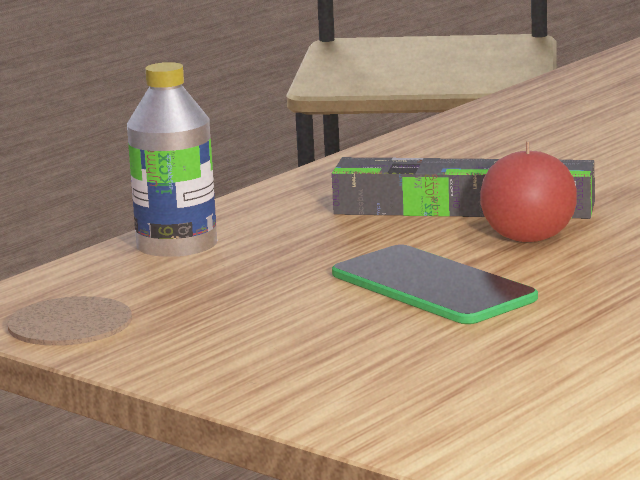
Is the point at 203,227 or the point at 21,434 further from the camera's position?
the point at 21,434

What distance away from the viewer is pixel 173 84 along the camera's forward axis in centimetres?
165.4

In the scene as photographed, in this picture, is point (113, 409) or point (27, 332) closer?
point (113, 409)

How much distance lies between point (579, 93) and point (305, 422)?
83.7 cm

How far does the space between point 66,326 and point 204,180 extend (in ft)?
0.672

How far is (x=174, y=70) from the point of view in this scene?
165.1 centimetres

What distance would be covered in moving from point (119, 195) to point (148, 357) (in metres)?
3.023

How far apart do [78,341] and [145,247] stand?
0.648 ft

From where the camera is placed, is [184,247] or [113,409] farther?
[184,247]

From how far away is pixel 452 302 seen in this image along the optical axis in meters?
1.526

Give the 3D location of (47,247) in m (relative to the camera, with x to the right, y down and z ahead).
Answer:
(-0.544, 0.015, 4.165)

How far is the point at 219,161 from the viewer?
468.4cm

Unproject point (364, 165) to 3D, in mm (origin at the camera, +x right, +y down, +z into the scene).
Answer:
(38, -63, 1765)

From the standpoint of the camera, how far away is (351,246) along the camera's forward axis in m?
1.682

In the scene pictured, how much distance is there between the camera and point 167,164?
1654 millimetres

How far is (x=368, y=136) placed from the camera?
189.79 inches

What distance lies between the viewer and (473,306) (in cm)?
151.6

